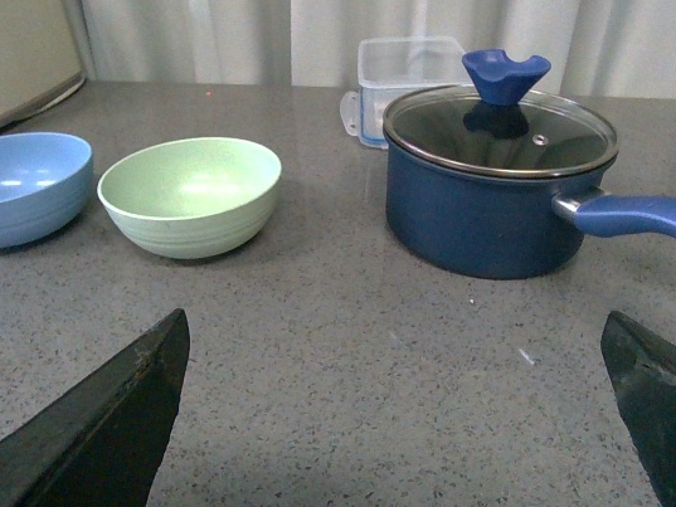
The 3D distance between the green bowl at [191, 198] and the blue bowl at [13, 186] comes to 16.1 centimetres.
Edge to edge, the green bowl at [191, 198] spans 12.1 centimetres.
